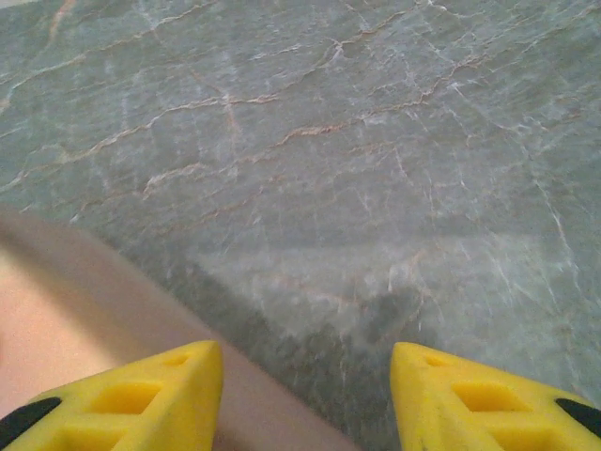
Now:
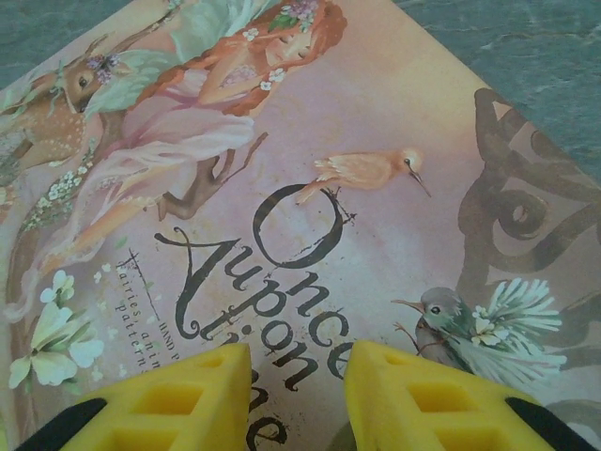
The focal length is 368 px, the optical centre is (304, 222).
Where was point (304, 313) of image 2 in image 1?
moved
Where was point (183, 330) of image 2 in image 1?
moved
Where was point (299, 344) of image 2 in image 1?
moved
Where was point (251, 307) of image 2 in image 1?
moved
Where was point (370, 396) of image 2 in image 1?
on the gripper
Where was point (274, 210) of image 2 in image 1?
out of view
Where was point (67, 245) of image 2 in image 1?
out of view
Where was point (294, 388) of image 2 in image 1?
moved
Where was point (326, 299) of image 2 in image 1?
moved
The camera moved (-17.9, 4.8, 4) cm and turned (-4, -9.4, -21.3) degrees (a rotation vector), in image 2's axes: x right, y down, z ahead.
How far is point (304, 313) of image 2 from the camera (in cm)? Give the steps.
In image 1: it moved, so can't triangulate
Depth ≈ 9.7 cm
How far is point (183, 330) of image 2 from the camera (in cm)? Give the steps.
In image 1: it moved, so can't triangulate
Depth ≈ 10.1 cm
